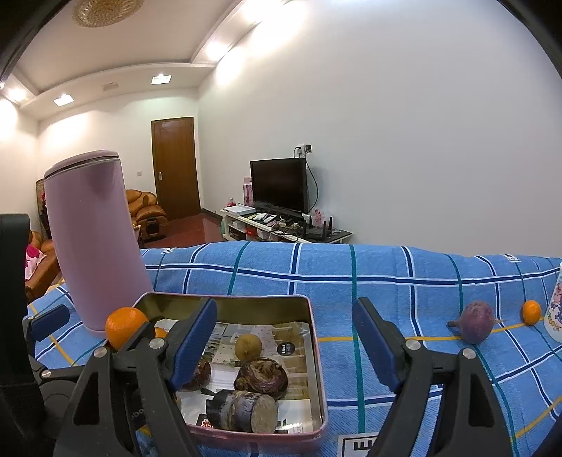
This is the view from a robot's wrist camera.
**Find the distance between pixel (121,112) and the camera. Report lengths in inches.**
104.0

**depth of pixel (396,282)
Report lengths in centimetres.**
24.5

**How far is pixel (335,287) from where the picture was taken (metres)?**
0.258

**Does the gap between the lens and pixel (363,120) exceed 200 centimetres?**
no

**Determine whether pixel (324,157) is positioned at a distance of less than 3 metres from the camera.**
yes

